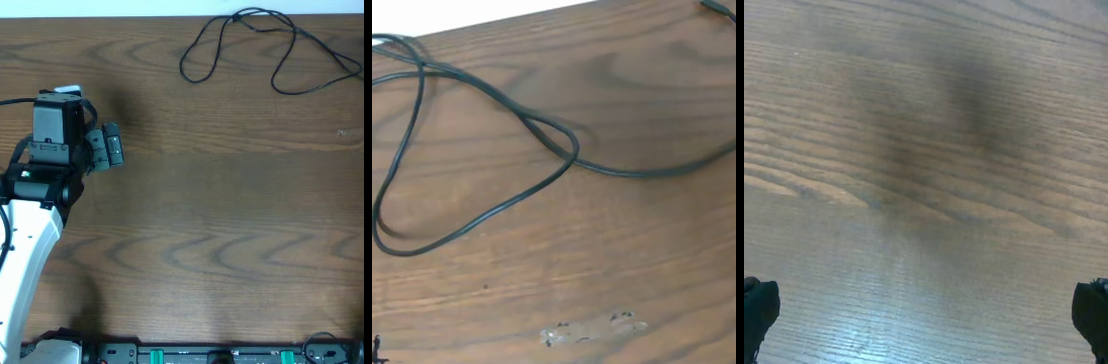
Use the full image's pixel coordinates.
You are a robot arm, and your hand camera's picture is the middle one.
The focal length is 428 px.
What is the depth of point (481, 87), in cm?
39.6
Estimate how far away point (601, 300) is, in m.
0.333
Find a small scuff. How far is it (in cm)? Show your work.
Location: (593, 327)
Edge pixels: (540, 340), (638, 319)
Apparent size = √((638 − 540)² + (340 − 319)²) = 100 px
True size ≈ 7.7 cm
Depth = focal length × true size / apparent size = 428 × 7.7 / 100 = 33.0 cm
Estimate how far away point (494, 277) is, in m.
0.348
